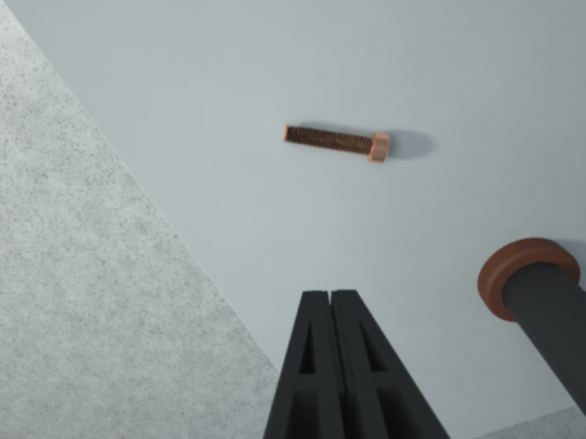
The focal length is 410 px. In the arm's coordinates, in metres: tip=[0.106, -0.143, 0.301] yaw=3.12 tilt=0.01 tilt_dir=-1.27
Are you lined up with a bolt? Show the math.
Bolt: pixel (341, 141)
Where the gripper would land: (297, 107)
Error right in the picture: about 0.034 m
Error up in the picture: about -0.023 m
Picture right, in the arm's axes = (cos(yaw), sin(yaw)) = (cos(3.12), sin(3.12)) = (-1.000, 0.022)
Picture up, in the arm's axes = (-sin(yaw), cos(yaw)) = (-0.022, -1.000)
Move = error right * picture right + error up * picture up = 0.034 * (-1.000, 0.022) + (-0.023) * (-0.022, -1.000) = (-0.033, 0.024) m
Target = tip + move = (0.106, -0.143) + (-0.033, 0.024) = (0.073, -0.119) m
Length of the move = sqrt((-0.033)^2 + 0.024^2) = 0.041 m
Lined up (within 0.02 m)? 0.041 >= 0.02, so no
